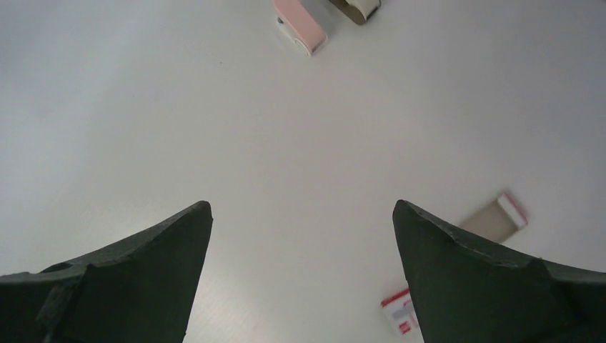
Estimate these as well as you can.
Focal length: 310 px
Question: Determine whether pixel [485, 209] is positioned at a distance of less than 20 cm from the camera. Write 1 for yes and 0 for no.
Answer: 0

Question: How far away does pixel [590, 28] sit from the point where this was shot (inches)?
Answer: 12.2 in

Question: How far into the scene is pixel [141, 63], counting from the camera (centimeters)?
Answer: 36.0 cm

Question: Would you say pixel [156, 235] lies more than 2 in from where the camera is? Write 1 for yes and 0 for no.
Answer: 1

